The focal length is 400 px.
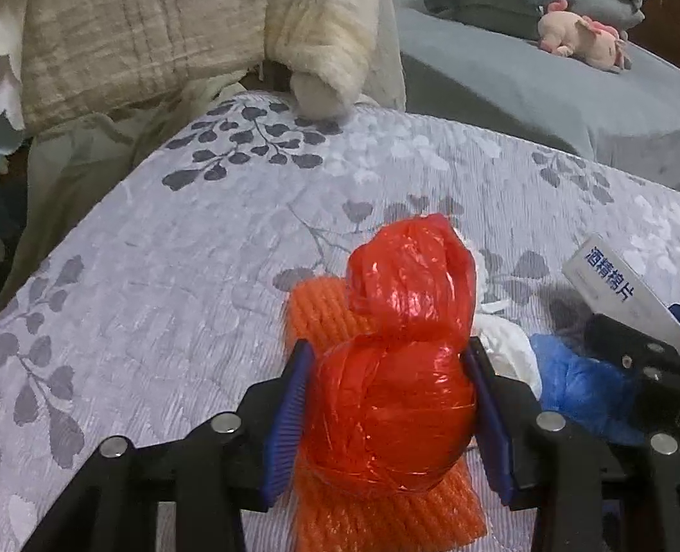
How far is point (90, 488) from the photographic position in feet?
0.190

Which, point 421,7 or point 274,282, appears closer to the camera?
point 274,282

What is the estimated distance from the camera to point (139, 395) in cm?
16.6

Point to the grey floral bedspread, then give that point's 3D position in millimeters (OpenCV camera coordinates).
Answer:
[162, 295], at (-100, 12, 206)

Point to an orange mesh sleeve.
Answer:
[387, 521]

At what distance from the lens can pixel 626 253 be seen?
0.803ft

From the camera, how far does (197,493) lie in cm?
6.0

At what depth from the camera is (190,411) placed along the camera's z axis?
16.4 cm

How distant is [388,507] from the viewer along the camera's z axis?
126 millimetres

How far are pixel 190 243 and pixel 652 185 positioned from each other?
0.438 meters

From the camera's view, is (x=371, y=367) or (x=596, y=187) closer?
(x=371, y=367)

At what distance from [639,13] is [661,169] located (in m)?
0.650

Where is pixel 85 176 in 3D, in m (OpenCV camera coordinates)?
(-0.905, -0.323, 1.140)

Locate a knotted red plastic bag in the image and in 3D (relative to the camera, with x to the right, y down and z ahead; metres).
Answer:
(393,386), at (0.014, 0.030, 0.102)

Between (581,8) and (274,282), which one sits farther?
(581,8)

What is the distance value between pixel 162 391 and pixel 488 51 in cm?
94.0

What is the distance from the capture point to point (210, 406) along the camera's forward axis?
0.166 m

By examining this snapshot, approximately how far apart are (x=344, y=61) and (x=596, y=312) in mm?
276

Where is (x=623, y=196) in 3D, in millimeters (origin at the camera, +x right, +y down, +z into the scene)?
(267, -72, 297)

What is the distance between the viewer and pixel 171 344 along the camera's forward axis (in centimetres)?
18.6

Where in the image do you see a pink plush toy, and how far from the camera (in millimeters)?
[580, 34], 841 millimeters
